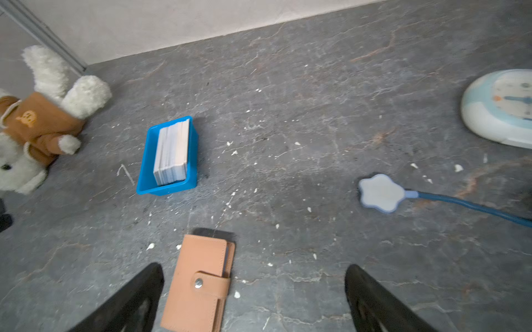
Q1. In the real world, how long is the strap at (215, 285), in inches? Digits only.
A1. 2.0

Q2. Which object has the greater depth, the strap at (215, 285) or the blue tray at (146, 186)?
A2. blue tray

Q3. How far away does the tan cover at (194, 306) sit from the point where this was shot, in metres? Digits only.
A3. 0.233

